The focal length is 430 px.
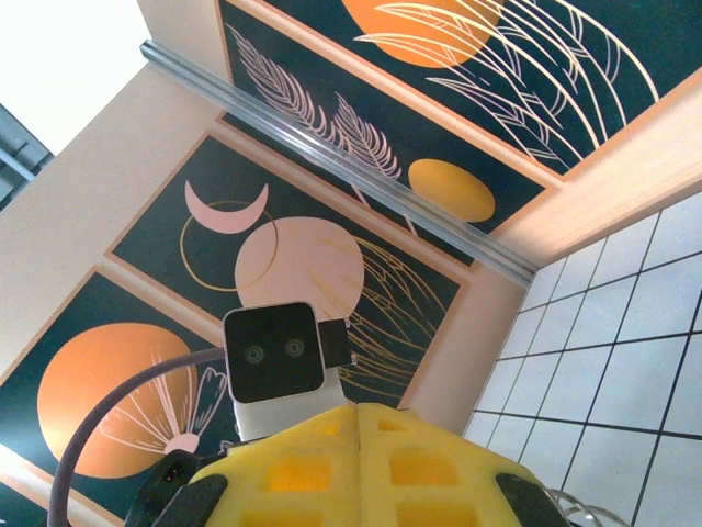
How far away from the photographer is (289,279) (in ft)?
2.77

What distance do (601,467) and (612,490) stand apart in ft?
0.10

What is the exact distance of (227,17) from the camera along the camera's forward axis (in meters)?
0.72

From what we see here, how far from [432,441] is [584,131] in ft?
1.95

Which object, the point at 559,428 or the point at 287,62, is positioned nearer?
the point at 559,428

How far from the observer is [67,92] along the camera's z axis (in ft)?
4.81

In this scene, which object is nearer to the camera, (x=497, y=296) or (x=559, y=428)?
(x=559, y=428)

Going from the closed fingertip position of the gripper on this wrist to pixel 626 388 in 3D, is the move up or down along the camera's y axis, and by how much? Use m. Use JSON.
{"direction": "down", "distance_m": 0.089}

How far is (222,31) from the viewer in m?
0.76

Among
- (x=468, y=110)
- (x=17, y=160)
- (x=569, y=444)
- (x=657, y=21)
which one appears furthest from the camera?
(x=17, y=160)

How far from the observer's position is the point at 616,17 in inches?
16.56

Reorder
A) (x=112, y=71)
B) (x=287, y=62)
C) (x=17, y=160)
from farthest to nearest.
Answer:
(x=17, y=160) > (x=112, y=71) > (x=287, y=62)

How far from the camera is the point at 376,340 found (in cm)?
83.0

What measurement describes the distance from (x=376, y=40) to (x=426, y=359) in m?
0.55

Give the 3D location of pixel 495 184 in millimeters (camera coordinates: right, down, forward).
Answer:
(245, -141, 734)

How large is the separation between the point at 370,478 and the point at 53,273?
902 mm

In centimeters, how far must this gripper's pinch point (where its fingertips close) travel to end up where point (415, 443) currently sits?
2.3

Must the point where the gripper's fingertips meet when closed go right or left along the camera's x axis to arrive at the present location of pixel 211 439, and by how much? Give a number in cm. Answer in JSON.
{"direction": "left", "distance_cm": 24.4}

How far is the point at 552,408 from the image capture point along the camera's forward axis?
1.780 feet

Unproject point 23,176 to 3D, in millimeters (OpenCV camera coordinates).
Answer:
(-1864, -523, 2444)

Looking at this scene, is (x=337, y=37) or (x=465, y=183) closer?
(x=337, y=37)

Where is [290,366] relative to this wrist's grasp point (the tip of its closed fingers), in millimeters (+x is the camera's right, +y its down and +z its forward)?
(-29, 10, 101)

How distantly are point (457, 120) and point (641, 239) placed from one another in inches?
11.86

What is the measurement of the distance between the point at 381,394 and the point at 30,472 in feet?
1.96

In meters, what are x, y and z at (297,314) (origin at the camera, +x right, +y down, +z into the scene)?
(-0.024, 0.022, 0.201)

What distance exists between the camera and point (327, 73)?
71.4 cm

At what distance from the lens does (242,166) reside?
0.89 metres
